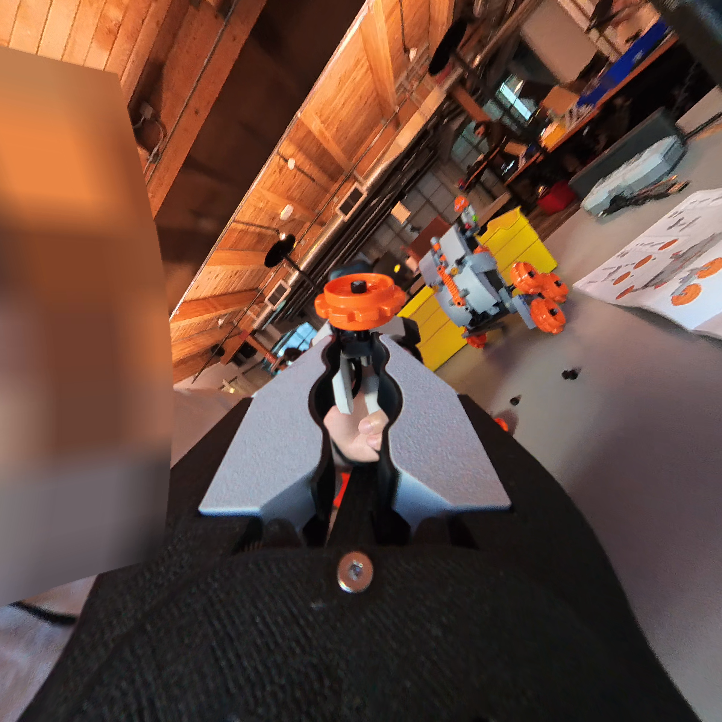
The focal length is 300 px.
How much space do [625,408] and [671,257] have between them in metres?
0.157

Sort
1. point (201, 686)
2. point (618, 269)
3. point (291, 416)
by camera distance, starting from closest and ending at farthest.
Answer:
point (201, 686) → point (291, 416) → point (618, 269)

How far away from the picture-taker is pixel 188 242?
300.8cm

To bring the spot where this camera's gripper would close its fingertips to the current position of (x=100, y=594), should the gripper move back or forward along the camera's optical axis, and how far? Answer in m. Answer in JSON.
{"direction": "back", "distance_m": 0.102}

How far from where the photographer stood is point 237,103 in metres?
2.552

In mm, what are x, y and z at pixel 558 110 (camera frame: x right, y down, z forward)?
(1758, -2229, 2694)

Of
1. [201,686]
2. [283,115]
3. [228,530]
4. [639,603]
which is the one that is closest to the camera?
[201,686]

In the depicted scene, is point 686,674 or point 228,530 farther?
point 686,674

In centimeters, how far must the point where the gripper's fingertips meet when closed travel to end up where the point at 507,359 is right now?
26.1

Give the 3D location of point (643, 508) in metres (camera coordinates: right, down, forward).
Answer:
(0.128, 0.067, 0.138)

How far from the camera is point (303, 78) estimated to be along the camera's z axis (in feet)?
8.030

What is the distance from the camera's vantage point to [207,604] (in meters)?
0.047

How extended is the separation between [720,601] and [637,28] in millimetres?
3917

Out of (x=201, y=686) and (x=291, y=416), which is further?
(x=291, y=416)

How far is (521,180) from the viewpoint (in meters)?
4.202

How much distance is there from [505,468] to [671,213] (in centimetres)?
39.9

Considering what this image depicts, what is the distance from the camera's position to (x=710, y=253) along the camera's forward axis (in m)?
0.200

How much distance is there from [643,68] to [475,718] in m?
2.820

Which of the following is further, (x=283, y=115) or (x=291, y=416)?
(x=283, y=115)

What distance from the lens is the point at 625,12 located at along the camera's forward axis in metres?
2.224

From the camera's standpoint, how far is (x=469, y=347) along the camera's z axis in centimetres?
47.9

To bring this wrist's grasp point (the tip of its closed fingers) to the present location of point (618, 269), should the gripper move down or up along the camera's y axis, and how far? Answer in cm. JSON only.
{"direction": "up", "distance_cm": 7.7}

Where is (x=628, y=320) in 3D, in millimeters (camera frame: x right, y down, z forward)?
(211, -32, 238)

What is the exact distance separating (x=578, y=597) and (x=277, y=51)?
3613mm

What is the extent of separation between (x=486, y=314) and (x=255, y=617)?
347 millimetres

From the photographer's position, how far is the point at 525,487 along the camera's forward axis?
6.7 centimetres

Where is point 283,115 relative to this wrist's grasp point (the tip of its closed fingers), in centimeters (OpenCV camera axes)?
(-65.1, -204.7, 239.1)
